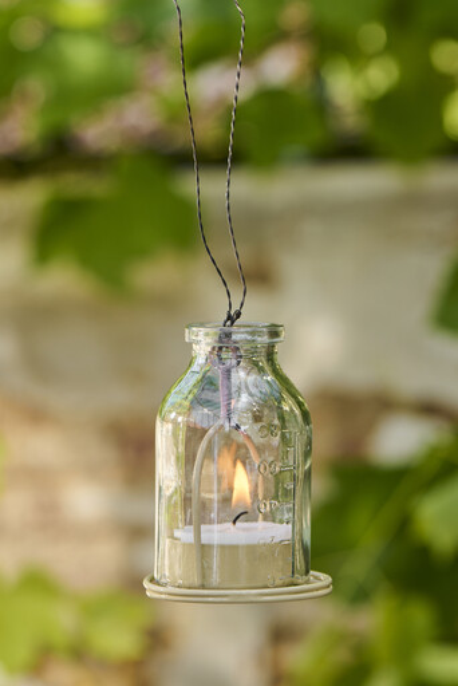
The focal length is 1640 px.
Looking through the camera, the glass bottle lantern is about fifty-one centimetres away.
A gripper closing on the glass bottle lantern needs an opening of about five centimetres.
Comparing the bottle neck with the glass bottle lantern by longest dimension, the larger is the glass bottle lantern.
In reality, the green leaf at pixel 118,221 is nine centimetres wide.
